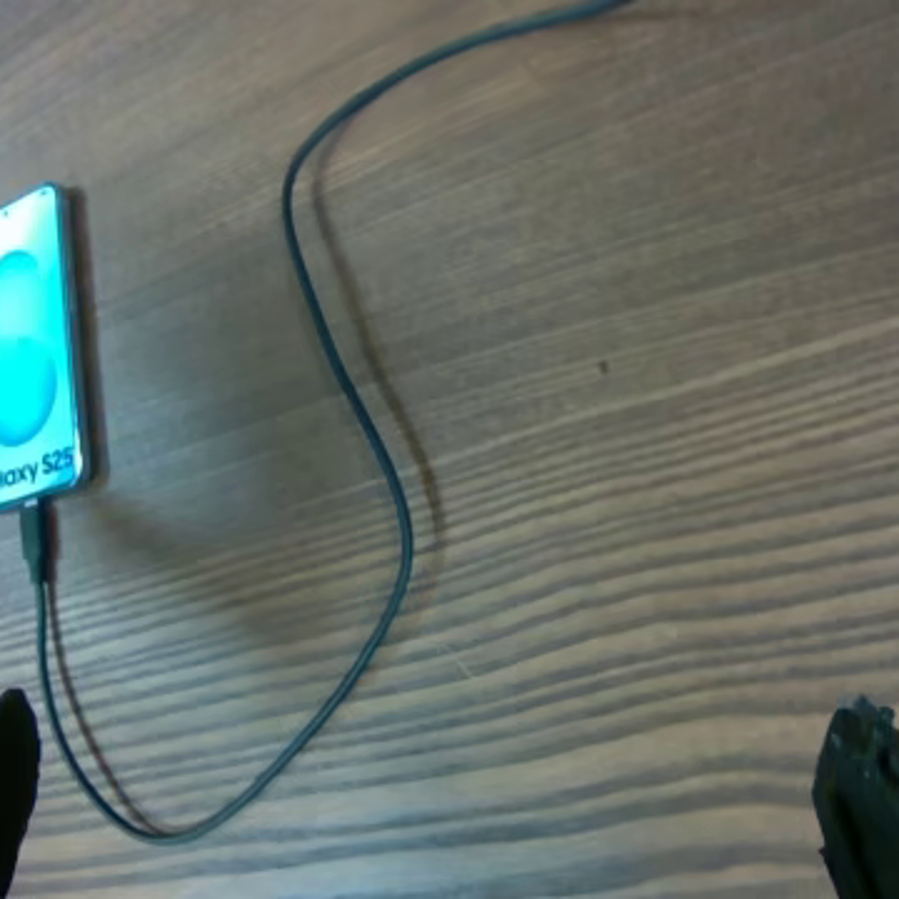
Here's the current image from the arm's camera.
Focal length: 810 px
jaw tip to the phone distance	35.8 centimeters
